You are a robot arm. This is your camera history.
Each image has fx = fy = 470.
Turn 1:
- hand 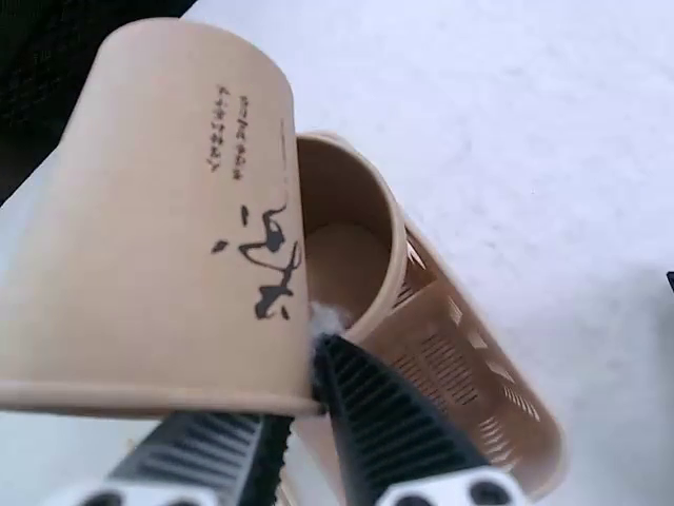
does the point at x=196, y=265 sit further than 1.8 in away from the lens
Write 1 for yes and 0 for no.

1

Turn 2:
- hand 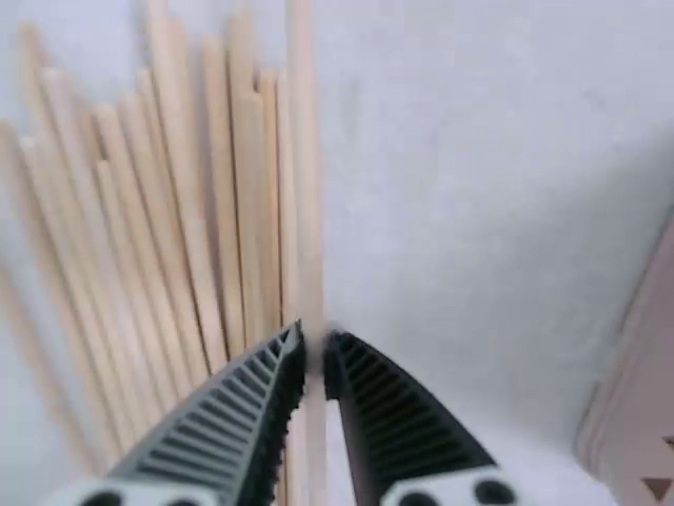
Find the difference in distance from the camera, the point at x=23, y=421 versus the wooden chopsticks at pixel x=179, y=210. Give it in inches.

1.7 in

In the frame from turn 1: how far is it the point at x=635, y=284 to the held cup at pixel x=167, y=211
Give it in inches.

11.1 in

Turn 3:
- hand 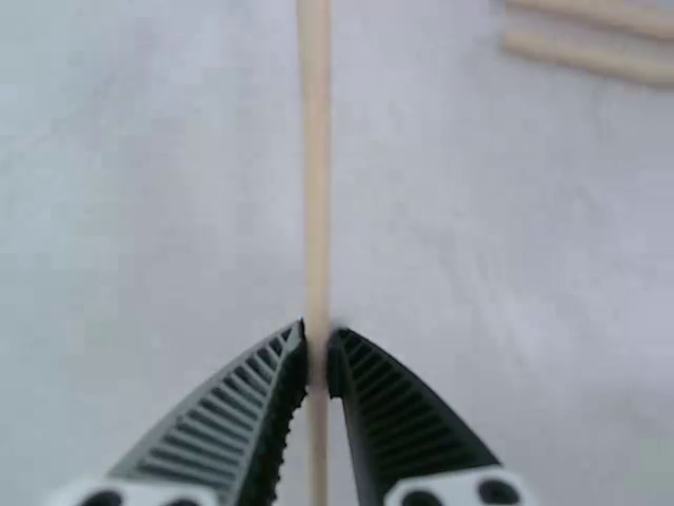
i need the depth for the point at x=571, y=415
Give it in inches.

6.2 in

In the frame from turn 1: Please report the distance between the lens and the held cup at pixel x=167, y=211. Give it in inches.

4.0 in

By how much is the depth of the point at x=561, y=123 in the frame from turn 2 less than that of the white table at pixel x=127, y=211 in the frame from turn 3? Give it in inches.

2.2 in

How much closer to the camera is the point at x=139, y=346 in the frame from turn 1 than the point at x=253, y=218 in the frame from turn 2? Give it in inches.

1.8 in

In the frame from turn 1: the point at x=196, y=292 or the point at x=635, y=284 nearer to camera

the point at x=196, y=292

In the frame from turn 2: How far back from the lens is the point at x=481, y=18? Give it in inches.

4.9 in

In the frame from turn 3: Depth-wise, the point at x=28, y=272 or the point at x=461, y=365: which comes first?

the point at x=461, y=365

